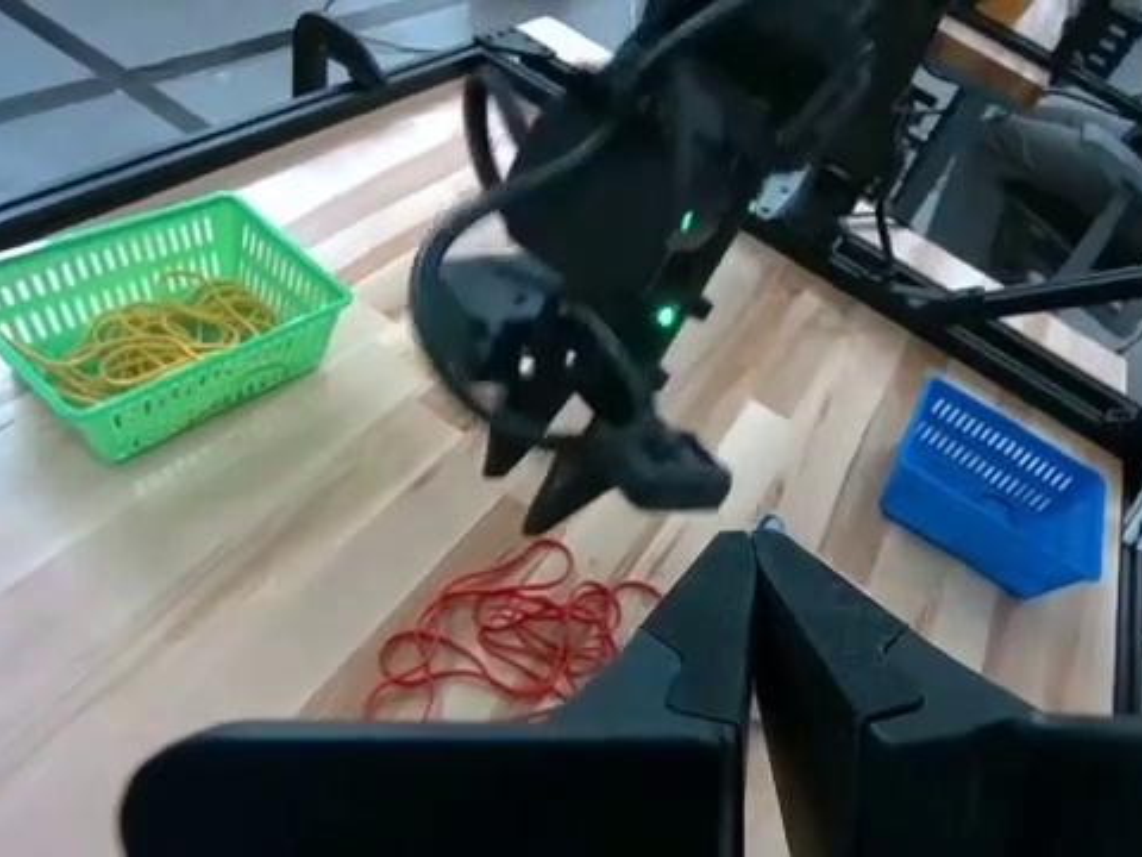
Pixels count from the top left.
Query: Which edge of the photo, right or left, is the green basket @ x=32, y=293 nearer to?
Result: left
Query: Which side edge of the frame is the green basket @ x=32, y=293 closest to: left or right?
Result: left
